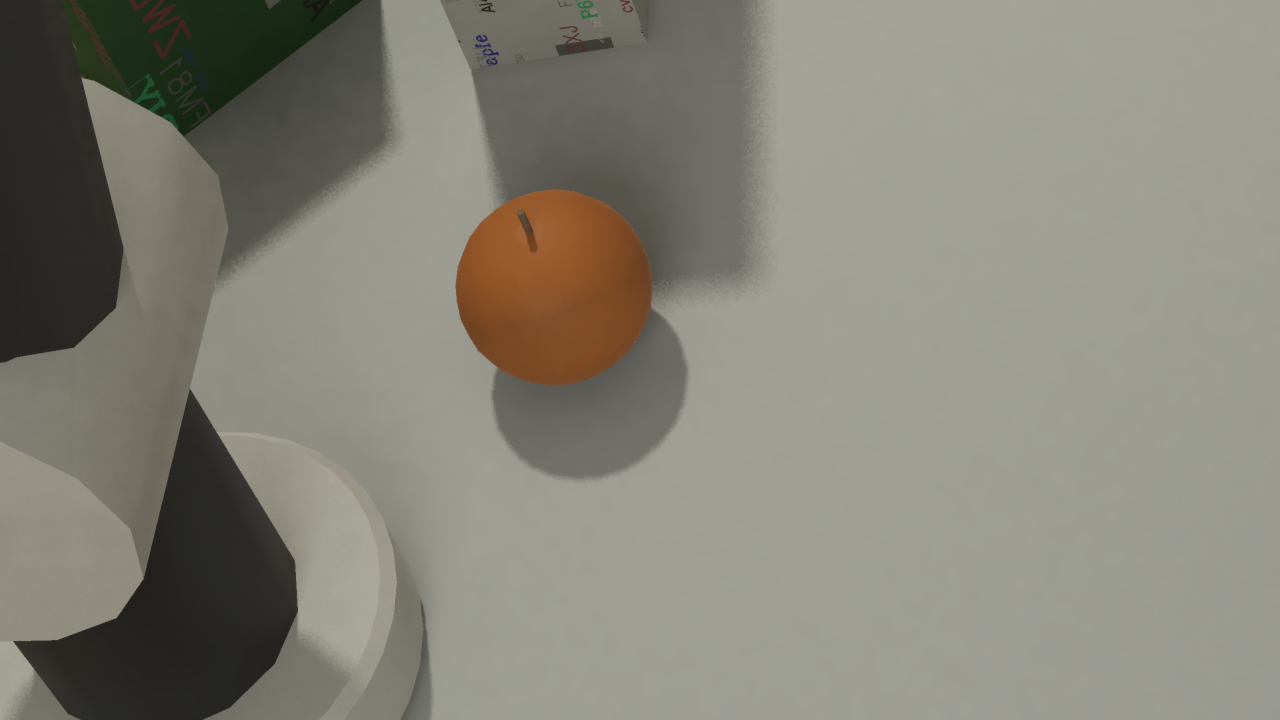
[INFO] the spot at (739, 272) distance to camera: 109 cm
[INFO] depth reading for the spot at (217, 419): 111 cm
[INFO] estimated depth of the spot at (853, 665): 99 cm
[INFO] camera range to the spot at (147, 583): 94 cm
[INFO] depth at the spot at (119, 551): 88 cm
